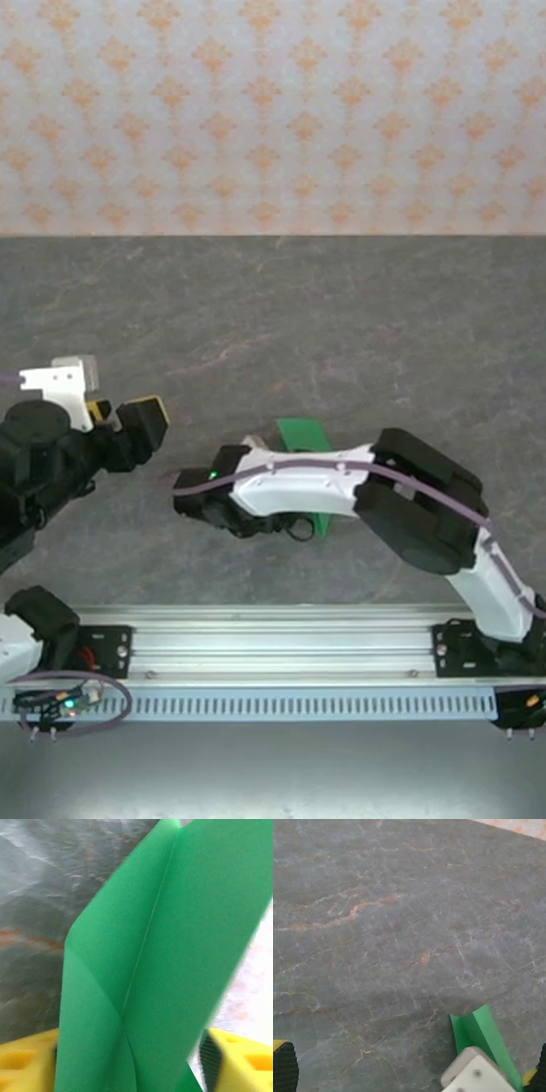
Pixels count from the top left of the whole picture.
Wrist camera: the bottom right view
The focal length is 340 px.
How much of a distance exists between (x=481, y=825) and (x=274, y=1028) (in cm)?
57.6

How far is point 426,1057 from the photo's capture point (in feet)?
1.268

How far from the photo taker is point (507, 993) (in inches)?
19.07

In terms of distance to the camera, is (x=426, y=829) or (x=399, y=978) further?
(x=426, y=829)

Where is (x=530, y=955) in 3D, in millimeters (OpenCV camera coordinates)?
(197, 0, 547)

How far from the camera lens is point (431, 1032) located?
40.4 cm

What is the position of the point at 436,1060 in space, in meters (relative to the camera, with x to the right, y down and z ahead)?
(0.030, 0.118, 0.390)

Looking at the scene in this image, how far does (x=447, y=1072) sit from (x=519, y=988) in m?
0.256

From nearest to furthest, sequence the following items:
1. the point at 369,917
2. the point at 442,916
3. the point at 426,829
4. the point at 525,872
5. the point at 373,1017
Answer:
1. the point at 373,1017
2. the point at 369,917
3. the point at 442,916
4. the point at 426,829
5. the point at 525,872

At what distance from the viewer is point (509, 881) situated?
0.633m

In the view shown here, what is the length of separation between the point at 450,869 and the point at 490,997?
0.236m

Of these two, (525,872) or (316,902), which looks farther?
(525,872)

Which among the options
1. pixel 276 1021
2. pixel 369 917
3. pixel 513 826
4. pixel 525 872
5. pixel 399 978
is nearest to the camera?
pixel 276 1021

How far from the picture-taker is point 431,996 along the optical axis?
1.410ft

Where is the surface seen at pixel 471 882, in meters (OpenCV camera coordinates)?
(0.108, -0.128, 0.583)

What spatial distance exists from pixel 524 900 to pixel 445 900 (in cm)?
17.9

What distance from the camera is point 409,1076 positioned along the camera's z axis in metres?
0.368

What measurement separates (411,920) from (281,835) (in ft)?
0.711

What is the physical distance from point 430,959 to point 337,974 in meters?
0.131

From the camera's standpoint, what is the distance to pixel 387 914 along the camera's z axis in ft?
1.537

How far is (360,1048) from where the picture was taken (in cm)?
36.2

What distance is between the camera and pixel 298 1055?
0.334 meters
